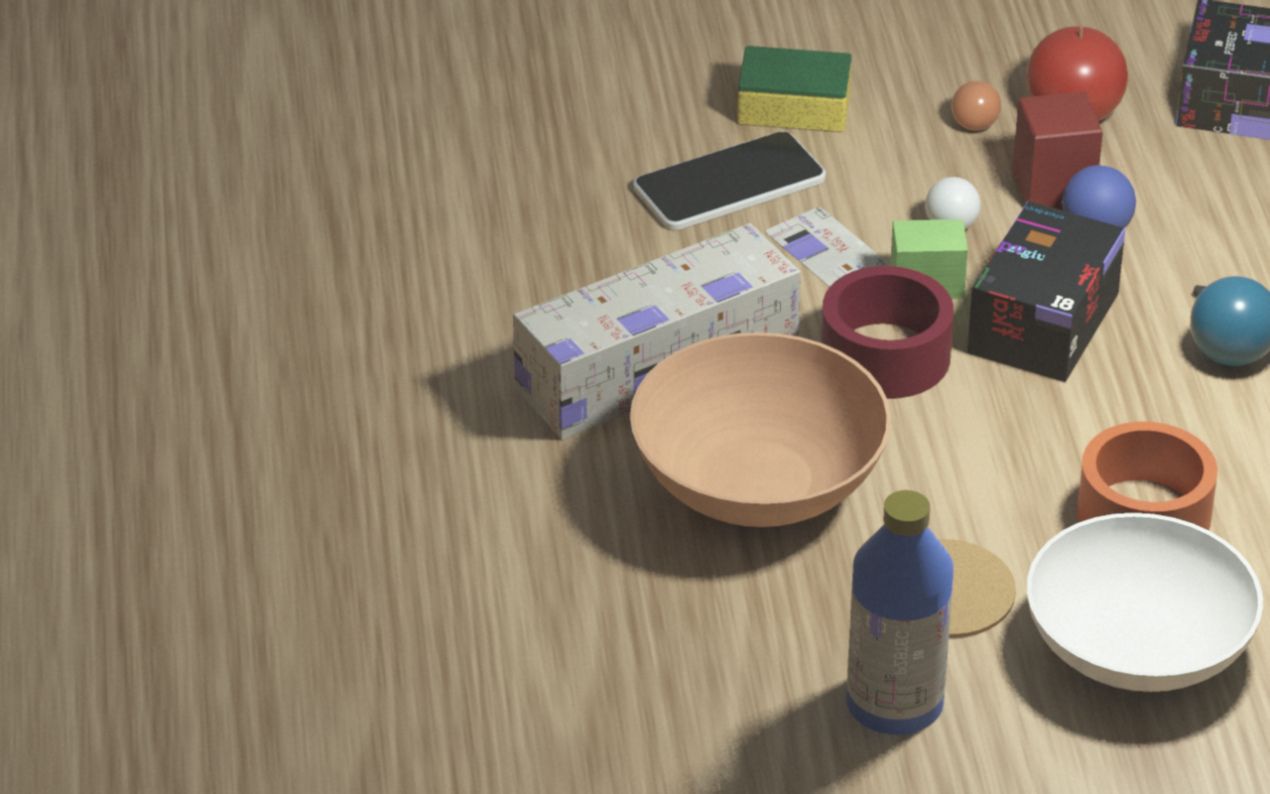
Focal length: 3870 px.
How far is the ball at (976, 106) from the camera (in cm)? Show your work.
Physical span ≈ 3.9 cm
Edges: (976, 80), (976, 129)
Span in pixels = 129 - 80 = 49 px
Depth = focal length · physical span / span in pixels = 3870 · 3.9 / 49 = 308.0 cm
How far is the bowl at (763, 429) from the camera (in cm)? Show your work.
Physical span ≈ 18.3 cm
Edges: (632, 429), (889, 429)
Span in pixels = 889 - 632 = 257 px
Depth = focal length · physical span / span in pixels = 3870 · 18.3 / 257 = 275.6 cm
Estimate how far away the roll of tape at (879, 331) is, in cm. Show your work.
Physical span ≈ 9.5 cm
Edges: (822, 328), (951, 335)
Span in pixels = √((951 - 822)² + (335 - 328)²) = 129 px
Depth = focal length · physical span / span in pixels = 3870 · 9.5 / 129 = 285.0 cm
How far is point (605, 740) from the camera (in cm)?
258.8
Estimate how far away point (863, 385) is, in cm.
278.3
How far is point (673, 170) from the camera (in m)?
3.050
